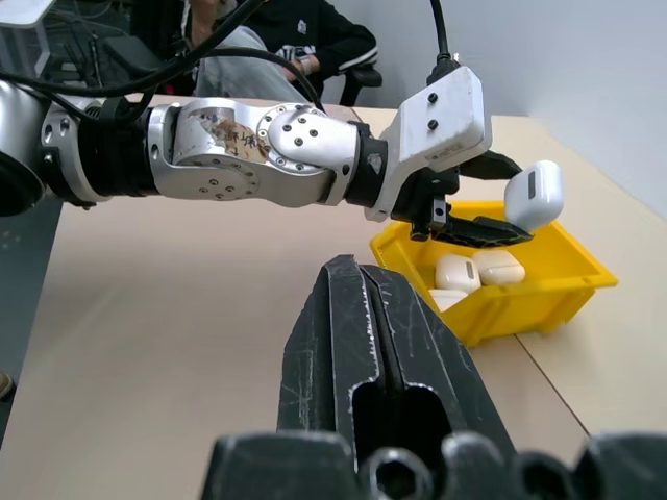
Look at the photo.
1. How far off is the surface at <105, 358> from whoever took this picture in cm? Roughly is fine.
29 centimeters or so.
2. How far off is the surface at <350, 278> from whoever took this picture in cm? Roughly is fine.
8 centimeters or so.
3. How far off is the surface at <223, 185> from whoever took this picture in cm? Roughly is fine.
26 centimeters or so.
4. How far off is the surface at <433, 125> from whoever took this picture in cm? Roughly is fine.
23 centimeters or so.
